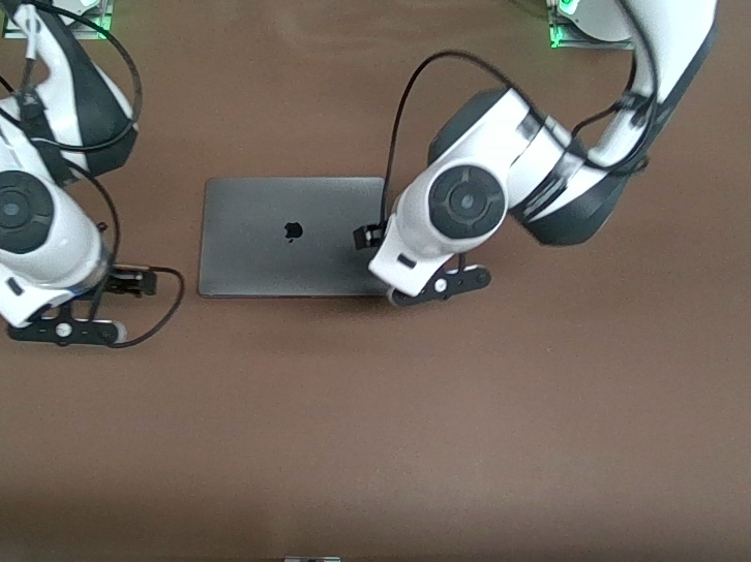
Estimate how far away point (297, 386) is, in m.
1.046
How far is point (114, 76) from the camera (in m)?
1.224
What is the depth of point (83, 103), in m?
0.620
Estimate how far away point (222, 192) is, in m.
1.136
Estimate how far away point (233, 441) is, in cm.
102.2
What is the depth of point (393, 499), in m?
0.995
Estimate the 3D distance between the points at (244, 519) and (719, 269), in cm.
85.9
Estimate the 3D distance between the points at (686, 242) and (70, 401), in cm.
102.7
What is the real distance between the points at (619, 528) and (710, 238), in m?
0.501
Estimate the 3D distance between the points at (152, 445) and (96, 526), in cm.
13.5
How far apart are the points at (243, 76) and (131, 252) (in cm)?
38.1
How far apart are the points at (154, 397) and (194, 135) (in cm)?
45.9
